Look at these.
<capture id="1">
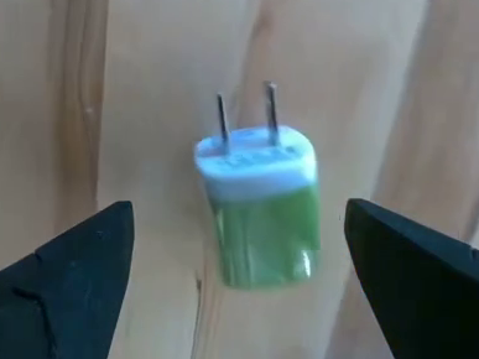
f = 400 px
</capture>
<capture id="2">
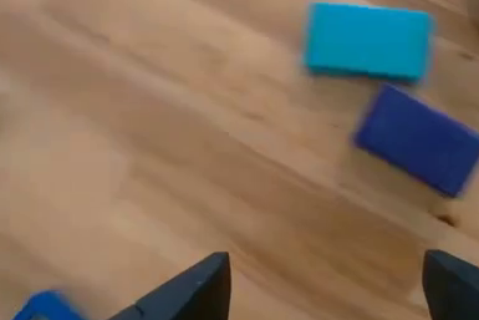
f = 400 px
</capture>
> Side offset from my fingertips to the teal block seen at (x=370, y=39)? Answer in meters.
right by 0.026 metres
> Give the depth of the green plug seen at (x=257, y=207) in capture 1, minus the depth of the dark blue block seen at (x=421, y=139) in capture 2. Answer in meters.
-0.107 metres
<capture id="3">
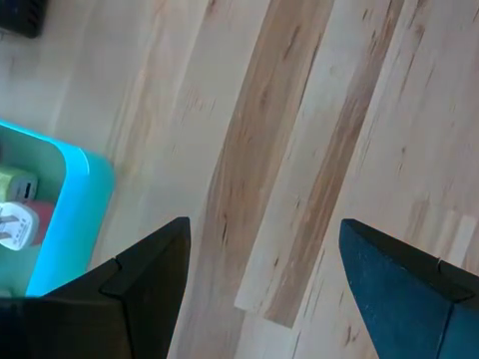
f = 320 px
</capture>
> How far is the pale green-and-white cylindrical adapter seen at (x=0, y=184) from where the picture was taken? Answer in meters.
0.230 metres
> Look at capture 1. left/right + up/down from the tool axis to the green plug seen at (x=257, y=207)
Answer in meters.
right by 0.001 metres; up by 0.009 metres
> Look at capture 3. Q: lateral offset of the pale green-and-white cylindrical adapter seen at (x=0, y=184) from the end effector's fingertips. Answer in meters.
left by 0.180 metres
